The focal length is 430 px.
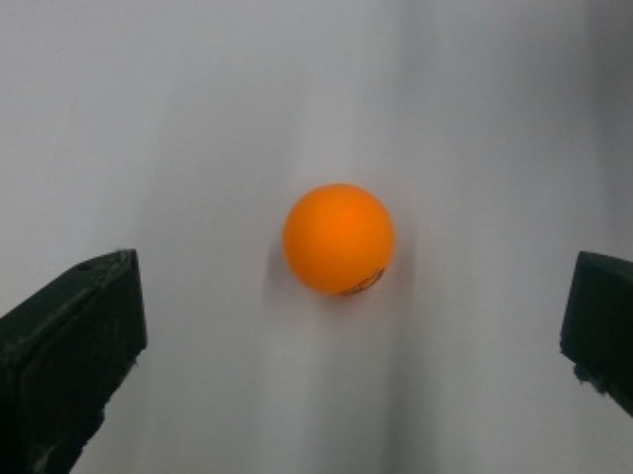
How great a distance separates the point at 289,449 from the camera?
0.492 feet

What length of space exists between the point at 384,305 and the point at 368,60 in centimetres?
11.5

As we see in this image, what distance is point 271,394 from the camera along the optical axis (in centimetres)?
15.7

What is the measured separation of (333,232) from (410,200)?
0.176ft

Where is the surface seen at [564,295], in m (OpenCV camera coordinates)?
(0.089, 0.021, 0.154)

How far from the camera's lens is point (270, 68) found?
0.208m

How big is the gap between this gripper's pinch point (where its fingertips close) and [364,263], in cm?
2.4

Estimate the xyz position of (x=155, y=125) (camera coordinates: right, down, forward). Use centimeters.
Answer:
(-7.8, -5.4, 20.6)

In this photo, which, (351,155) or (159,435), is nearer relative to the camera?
(159,435)

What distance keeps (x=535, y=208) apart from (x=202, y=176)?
0.457ft

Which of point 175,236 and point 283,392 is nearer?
point 283,392

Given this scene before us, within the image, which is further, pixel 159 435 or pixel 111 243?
pixel 111 243

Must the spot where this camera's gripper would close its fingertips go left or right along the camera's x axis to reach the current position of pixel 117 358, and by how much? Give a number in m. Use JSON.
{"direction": "left", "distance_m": 0.045}

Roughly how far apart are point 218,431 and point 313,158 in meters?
0.115

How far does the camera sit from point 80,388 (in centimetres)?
6.5

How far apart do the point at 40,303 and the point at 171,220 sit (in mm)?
125

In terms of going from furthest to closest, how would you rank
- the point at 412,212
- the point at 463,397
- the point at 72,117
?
1. the point at 72,117
2. the point at 412,212
3. the point at 463,397

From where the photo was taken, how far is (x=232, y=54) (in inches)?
8.42

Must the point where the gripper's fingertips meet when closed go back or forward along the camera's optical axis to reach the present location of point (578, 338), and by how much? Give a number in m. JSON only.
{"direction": "back", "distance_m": 0.041}

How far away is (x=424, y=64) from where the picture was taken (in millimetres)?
195

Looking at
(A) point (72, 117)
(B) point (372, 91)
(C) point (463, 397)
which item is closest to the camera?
(C) point (463, 397)

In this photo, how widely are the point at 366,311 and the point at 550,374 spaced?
2.59 inches

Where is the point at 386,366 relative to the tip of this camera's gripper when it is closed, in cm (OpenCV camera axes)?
(1.6, 4.0, 4.2)

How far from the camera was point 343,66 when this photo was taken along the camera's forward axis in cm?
20.1

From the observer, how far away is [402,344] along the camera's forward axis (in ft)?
0.512

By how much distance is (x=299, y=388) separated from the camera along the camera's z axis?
0.513 ft

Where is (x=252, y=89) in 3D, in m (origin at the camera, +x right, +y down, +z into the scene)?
(-0.031, -0.071, 0.205)
